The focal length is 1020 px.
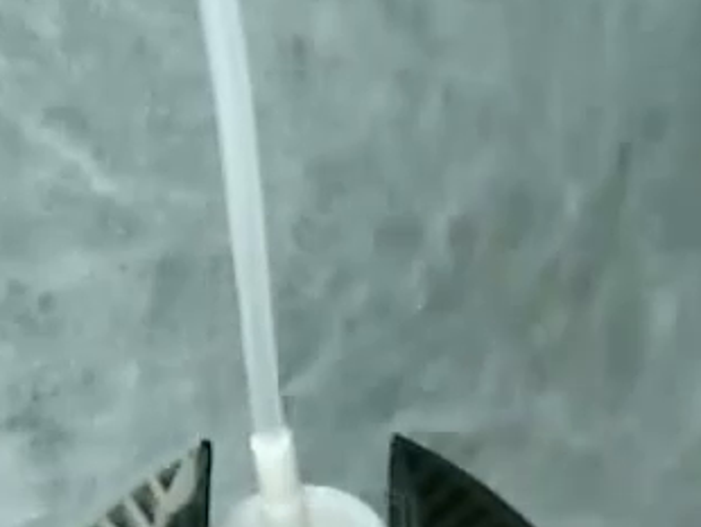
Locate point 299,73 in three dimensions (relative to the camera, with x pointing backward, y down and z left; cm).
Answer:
(-13.4, -2.4, 0.7)

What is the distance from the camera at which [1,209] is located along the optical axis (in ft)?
0.433

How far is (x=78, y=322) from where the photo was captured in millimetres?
135

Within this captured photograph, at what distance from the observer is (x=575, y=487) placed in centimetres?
15.0

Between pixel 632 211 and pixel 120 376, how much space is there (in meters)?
0.074

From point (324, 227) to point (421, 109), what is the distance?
2.0 cm

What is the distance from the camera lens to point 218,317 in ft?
0.452

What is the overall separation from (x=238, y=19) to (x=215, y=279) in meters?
0.033

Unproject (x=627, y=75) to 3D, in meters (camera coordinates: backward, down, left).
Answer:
(-0.140, -0.025, -0.037)

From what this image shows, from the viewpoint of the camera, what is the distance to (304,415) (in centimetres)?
14.2

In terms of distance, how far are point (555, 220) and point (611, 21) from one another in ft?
0.088

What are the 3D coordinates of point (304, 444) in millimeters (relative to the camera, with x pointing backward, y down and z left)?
(-142, 26, 7)

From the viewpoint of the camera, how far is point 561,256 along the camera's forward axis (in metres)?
0.143

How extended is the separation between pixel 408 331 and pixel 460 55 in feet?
0.122

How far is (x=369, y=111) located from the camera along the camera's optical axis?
136 millimetres

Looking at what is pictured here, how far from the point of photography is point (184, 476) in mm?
120

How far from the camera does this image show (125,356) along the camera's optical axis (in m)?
0.137
